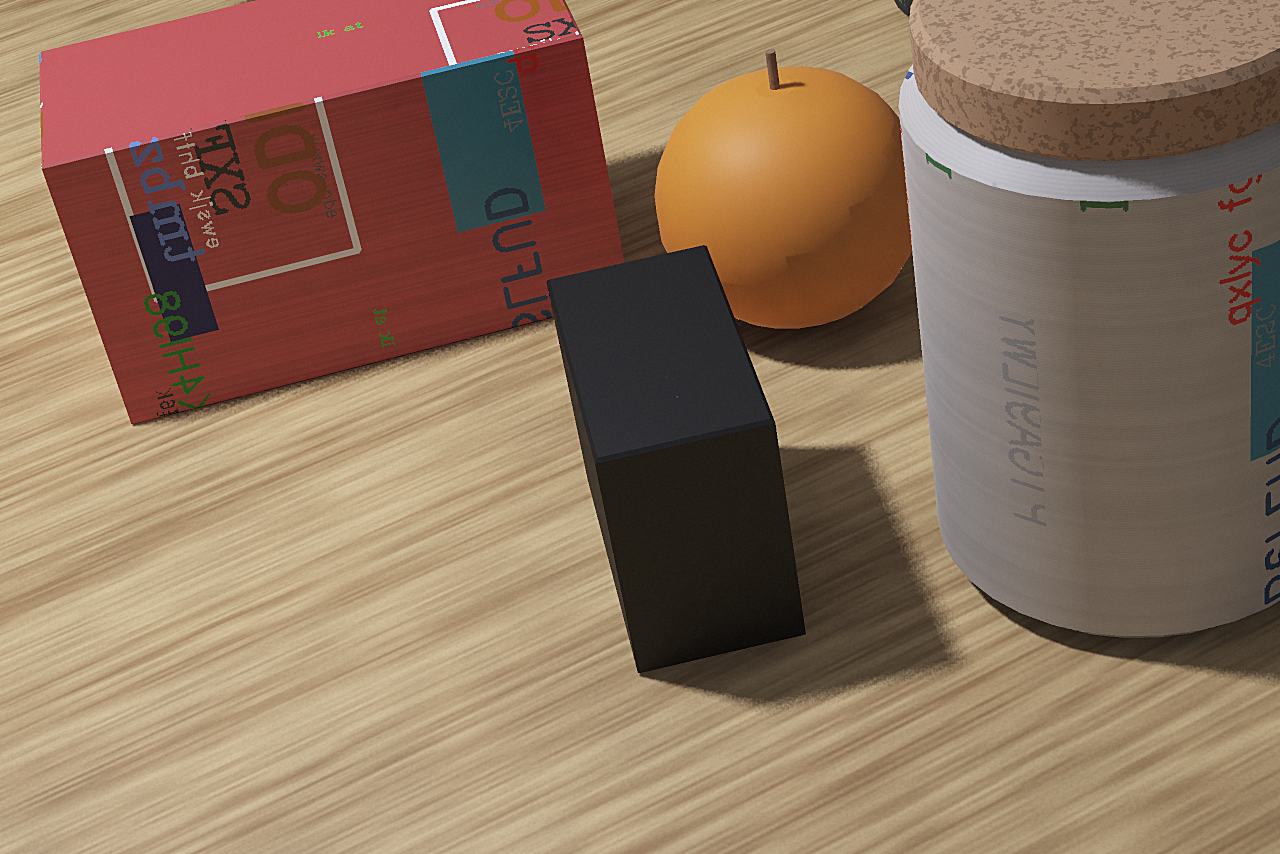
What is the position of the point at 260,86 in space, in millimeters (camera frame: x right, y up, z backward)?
(-95, 86, -574)

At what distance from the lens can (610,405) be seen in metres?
0.47

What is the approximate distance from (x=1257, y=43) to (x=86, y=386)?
1.125 ft

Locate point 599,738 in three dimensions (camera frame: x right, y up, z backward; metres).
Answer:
(-0.009, -0.066, -0.481)

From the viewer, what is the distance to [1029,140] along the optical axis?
41.5 centimetres

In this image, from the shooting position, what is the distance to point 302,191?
0.58 metres

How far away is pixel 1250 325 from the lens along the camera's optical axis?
430 mm

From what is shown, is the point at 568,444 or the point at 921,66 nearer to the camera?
the point at 921,66

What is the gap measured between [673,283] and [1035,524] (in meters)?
0.10

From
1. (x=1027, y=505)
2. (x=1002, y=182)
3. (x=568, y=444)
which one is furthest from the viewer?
(x=568, y=444)

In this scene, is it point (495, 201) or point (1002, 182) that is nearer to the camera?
point (1002, 182)

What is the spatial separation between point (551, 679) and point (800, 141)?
0.15 metres

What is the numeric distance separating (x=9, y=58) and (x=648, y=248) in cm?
29.0

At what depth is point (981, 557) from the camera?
0.48 meters

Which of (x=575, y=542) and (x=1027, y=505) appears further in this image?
(x=575, y=542)

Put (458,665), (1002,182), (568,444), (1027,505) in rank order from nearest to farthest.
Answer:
1. (1002,182)
2. (1027,505)
3. (458,665)
4. (568,444)

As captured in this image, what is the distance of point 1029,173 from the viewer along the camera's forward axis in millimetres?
418

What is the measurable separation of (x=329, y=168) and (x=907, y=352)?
153 mm

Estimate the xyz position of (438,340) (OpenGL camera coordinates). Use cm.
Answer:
(-5.4, 2.3, -61.0)

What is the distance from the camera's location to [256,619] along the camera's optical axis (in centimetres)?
53.1

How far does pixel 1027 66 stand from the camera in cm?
41.5

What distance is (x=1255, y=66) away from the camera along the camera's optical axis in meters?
0.40
